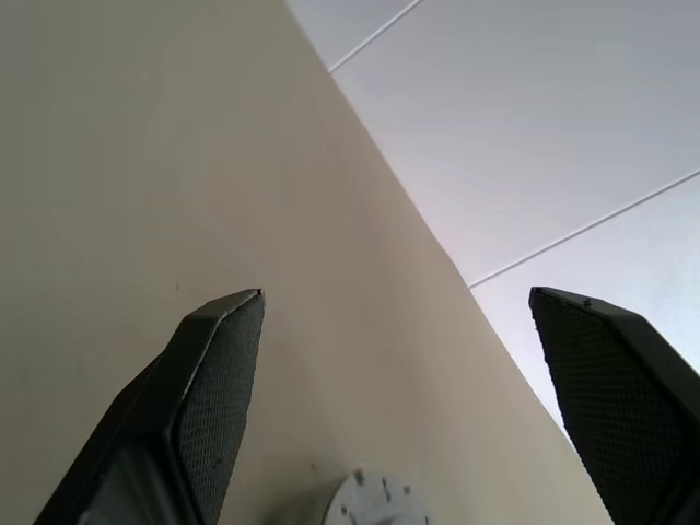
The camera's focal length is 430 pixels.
Along the viewing axis, the point at 608,196 lies beyond the point at 668,408 by 579 mm.
Between the point at 626,217 and the point at 608,196, the distance is 43 mm.
The camera is separated from the point at 210,488 by 69 mm.
Looking at the point at 181,492 and the point at 626,217, the one further back is the point at 626,217.
The real-world distance between the point at 196,479 and the point at 668,408 is approximately 68 mm.
From the lens, the point at 196,479 is about 63 mm away.
Measured point to point, the point at 211,462 and the point at 210,488 are 4 mm apart.
